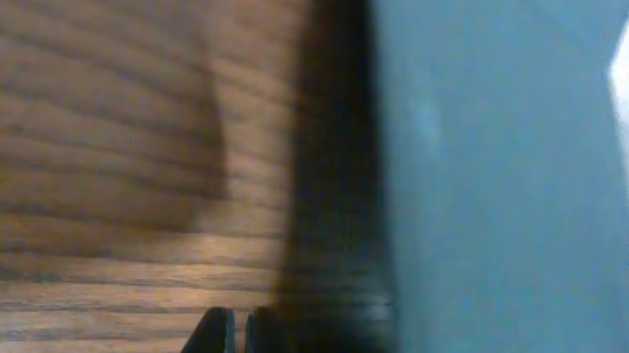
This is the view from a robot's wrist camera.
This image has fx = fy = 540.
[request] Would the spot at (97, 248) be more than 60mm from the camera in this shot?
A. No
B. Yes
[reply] B
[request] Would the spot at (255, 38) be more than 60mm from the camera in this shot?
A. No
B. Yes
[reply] B
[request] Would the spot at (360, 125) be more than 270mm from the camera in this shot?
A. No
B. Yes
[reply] A
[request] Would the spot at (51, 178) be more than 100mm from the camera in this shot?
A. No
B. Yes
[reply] A
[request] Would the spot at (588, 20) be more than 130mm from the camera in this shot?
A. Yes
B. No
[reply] A
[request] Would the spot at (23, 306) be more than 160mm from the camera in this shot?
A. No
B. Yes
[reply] A
